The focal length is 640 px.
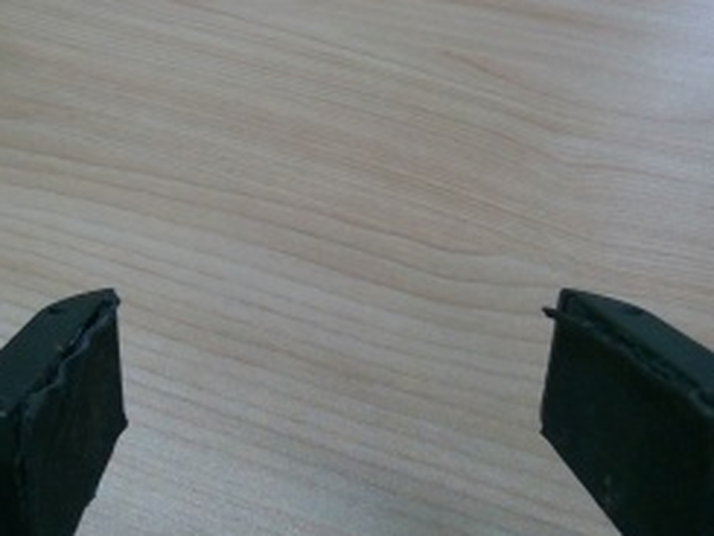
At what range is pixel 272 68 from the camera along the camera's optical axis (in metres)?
0.234

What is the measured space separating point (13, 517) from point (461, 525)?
0.320ft

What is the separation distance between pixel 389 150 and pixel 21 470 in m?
0.166

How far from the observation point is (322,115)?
218 millimetres

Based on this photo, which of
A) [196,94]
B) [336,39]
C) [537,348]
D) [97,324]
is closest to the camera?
[97,324]

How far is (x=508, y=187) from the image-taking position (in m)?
0.204

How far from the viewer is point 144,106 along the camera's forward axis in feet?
0.699

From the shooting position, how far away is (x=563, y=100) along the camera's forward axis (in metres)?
0.236

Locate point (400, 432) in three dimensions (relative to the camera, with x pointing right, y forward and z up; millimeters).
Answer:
(10, 147, -38)

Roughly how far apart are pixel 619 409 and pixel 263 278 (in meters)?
0.107

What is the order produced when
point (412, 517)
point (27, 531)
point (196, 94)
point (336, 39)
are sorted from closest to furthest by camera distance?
point (27, 531) → point (412, 517) → point (196, 94) → point (336, 39)

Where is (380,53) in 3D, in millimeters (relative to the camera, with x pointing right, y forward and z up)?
(8, 245, 81)

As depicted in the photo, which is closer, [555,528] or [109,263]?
[555,528]

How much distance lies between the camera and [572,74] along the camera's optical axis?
9.72 inches

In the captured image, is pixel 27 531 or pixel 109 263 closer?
pixel 27 531

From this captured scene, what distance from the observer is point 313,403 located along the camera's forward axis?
149 millimetres

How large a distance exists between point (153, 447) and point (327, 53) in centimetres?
16.4

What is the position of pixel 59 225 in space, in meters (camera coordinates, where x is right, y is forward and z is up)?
(-0.086, 0.175, 0.012)

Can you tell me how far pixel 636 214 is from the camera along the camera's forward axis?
20.2 cm

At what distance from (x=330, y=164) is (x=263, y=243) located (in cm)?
3.9

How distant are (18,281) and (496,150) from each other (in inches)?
6.00

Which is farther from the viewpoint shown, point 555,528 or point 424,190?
point 424,190

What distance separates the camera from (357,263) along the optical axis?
178 mm
